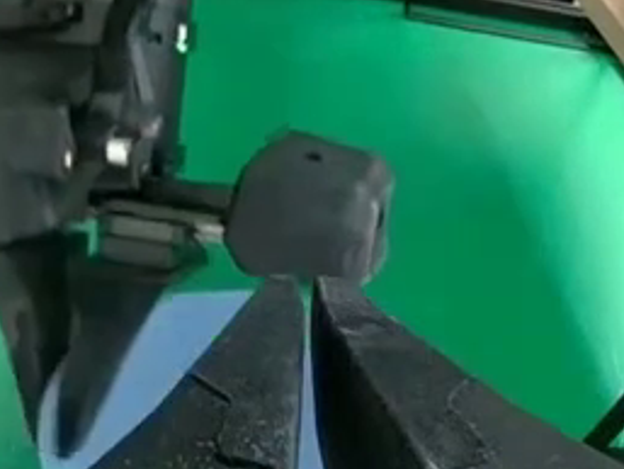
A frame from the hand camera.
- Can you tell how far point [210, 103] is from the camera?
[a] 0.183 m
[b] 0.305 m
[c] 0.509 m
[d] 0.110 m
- c
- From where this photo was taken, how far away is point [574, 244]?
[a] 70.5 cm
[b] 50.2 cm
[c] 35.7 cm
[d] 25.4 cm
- b
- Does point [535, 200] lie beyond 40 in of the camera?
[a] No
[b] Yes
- a
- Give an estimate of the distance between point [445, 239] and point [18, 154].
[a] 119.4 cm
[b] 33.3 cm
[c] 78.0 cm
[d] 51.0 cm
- b
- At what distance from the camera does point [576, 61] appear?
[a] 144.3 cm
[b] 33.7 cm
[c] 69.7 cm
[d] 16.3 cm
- c
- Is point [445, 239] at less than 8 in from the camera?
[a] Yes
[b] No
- b
